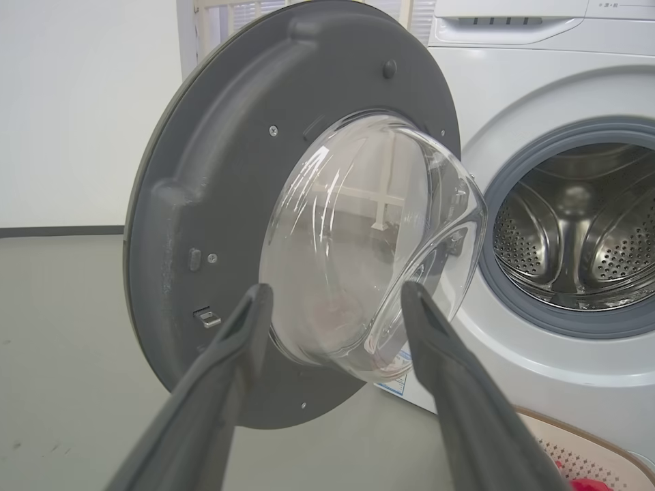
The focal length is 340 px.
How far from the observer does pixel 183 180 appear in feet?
0.727

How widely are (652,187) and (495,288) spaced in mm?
442

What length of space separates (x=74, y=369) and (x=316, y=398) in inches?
29.25

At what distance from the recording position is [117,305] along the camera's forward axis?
3.456 feet

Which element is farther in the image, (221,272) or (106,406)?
(106,406)

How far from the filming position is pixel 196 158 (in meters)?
0.221

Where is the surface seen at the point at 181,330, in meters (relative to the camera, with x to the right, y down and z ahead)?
(-0.106, 0.062, 0.243)

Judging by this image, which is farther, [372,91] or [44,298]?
[44,298]

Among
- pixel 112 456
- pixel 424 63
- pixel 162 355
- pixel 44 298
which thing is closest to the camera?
pixel 162 355

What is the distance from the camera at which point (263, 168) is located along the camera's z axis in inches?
9.76

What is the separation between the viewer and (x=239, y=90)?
8.85 inches

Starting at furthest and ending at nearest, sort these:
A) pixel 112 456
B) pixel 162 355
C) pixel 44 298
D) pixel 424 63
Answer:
pixel 44 298 → pixel 112 456 → pixel 424 63 → pixel 162 355

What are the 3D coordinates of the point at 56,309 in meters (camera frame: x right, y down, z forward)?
(-0.835, 0.200, 1.019)

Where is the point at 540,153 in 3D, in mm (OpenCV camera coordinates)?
(309, -134, 464)

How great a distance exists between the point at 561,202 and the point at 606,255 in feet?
0.523

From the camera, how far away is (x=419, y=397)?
70.3cm

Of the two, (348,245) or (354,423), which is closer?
(348,245)

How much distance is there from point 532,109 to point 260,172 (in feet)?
1.377

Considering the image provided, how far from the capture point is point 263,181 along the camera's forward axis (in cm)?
25.1

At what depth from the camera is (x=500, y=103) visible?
0.456m

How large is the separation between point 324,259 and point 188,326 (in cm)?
11.3

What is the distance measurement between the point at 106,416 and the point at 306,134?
770 millimetres

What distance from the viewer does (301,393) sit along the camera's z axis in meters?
0.372
